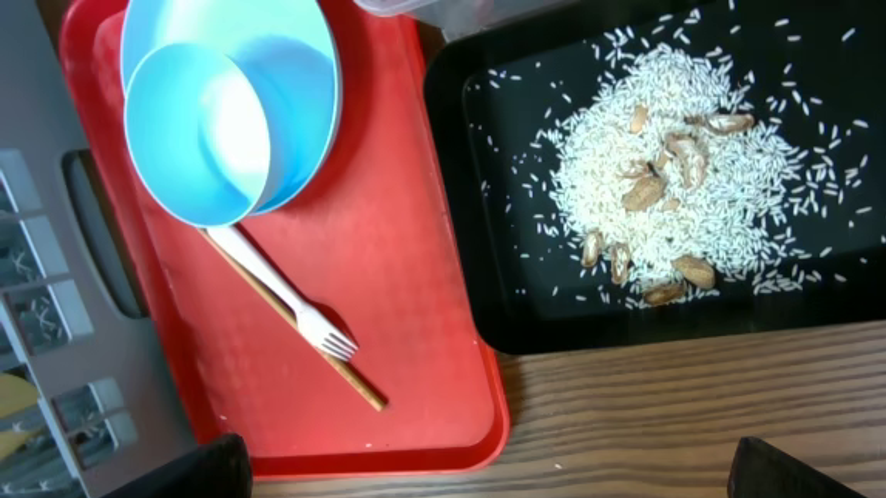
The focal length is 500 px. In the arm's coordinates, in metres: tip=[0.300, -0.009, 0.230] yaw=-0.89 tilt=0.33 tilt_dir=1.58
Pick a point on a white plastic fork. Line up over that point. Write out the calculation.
White plastic fork: at (317, 330)
Going straight down, the gripper lands at: (589, 251)
Offset right in the image ≈ -0.202 m
Offset up in the image ≈ -0.072 m
Image right, in the arm's axes = (cos(yaw), sin(yaw)) = (cos(-0.89), sin(-0.89)) = (0.629, -0.777)
Image up, in the arm's axes = (-sin(yaw), cos(yaw)) = (0.777, 0.629)
Move = offset right × image right + offset up × image up = -0.202 × (0.629, -0.777) + (-0.072) × (0.777, 0.629) = (-0.183, 0.112) m
Goal = tip + move = (0.300, -0.009) + (-0.183, 0.112) = (0.117, 0.103) m
Length of the move = √((-0.183)² + 0.112²) = 0.215 m
Lined up before the move (within 0.02 m)? 0.215 ≥ 0.02, so no
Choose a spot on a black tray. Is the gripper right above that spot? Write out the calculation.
Black tray: at (880, 74)
Going straight down, the gripper lands at: (589, 251)
Offset right in the image ≈ 0.143 m
Offset up in the image ≈ 0.099 m
Image right, in the arm's axes = (cos(yaw), sin(yaw)) = (cos(-0.89), sin(-0.89)) = (0.629, -0.777)
Image up, in the arm's axes = (-sin(yaw), cos(yaw)) = (0.777, 0.629)
Move = offset right × image right + offset up × image up = 0.143 × (0.629, -0.777) + 0.099 × (0.777, 0.629) = (0.167, -0.049) m
Goal = tip + move = (0.300, -0.009) + (0.167, -0.049) = (0.467, -0.058) m
Length of the move = √(0.167² + (-0.049)²) = 0.174 m
Lined up (within 0.02 m)? 0.174 ≥ 0.02, so no
